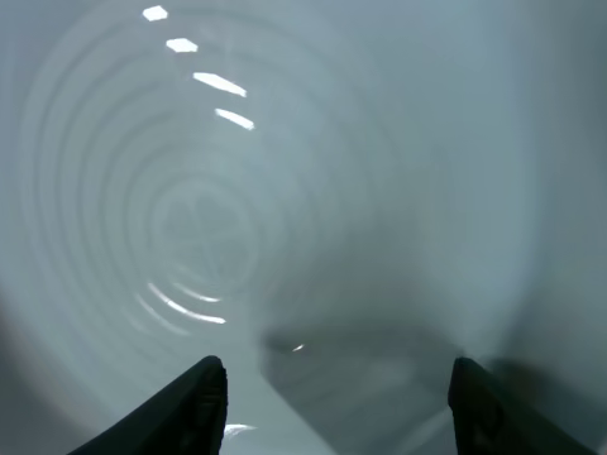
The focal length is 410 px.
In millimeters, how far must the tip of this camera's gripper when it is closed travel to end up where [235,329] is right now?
35

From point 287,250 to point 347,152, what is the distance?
2.9cm

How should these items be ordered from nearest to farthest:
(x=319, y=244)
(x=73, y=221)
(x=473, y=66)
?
(x=473, y=66) → (x=319, y=244) → (x=73, y=221)

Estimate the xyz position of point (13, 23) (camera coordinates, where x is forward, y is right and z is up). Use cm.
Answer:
(11.0, -7.4, 5.2)

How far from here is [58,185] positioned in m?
0.121

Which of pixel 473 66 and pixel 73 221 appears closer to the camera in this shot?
pixel 473 66

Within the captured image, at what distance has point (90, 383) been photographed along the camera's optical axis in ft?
0.467

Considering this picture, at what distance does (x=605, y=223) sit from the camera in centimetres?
8.0

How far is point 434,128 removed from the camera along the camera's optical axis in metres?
0.085

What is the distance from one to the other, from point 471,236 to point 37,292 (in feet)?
0.433

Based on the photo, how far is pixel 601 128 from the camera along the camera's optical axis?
0.075 metres

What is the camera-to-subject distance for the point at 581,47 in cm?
7.3

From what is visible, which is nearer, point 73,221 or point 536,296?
point 536,296

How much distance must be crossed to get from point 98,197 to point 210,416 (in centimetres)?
6.8

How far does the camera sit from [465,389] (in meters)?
0.081

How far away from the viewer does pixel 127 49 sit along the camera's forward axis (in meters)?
0.102

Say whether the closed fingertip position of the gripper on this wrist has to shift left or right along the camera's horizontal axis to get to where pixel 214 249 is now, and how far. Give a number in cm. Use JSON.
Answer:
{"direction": "left", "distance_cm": 3.1}

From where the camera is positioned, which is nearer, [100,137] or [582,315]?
[582,315]

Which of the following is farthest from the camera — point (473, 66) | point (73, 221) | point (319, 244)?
point (73, 221)

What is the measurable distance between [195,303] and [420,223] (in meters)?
0.067

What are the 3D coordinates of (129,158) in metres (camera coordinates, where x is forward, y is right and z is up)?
(0.111, -0.045, 0.018)

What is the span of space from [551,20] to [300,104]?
0.053 m

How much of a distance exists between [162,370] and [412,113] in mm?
105

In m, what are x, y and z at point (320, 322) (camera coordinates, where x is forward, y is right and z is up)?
(0.107, 0.005, -0.025)

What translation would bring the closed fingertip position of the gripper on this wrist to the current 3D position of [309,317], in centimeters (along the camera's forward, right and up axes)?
(1.3, -0.6, 1.1)

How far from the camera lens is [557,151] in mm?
79

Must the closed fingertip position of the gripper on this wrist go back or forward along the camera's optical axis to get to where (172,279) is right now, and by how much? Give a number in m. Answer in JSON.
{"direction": "forward", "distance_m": 0.024}
